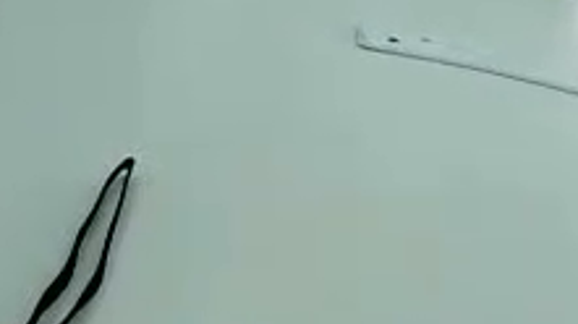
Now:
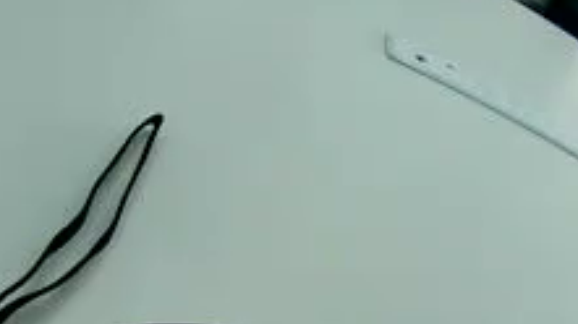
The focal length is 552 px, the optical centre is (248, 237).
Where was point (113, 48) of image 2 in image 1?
[85, 105]
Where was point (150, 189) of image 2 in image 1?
[133, 229]
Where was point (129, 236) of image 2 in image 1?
[119, 276]
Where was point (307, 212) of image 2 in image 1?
[296, 215]
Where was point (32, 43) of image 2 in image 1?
[8, 119]
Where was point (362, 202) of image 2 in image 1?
[353, 192]
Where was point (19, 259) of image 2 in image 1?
[15, 321]
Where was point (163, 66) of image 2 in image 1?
[136, 111]
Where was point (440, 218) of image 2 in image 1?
[440, 188]
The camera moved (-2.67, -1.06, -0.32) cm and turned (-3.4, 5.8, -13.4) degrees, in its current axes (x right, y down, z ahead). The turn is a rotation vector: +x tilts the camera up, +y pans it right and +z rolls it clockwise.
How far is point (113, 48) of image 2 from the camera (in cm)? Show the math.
Match in image 1: (85, 105)
Lens distortion: too large to triangulate
Depth ≈ 29.7 cm
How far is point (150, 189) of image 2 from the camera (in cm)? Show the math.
Match in image 1: (133, 229)
Lens distortion: small
Without the rotation = (133, 229) rotated by (3.4, -5.8, 13.4) degrees = (82, 162)
Disparity in x = 82 − 150 = -68 px
Pixels from centre = 82 − 248 = -166 px
Depth = (focal length × move right − pixels from centre × move ahead) ÷ disparity = (552 × (-2.67) − (-166) × (-0.32)) ÷ (-68) = (-1473.84 − 53.12) ÷ (-68) = -1526.96 ÷ (-68) = 22.5 cm
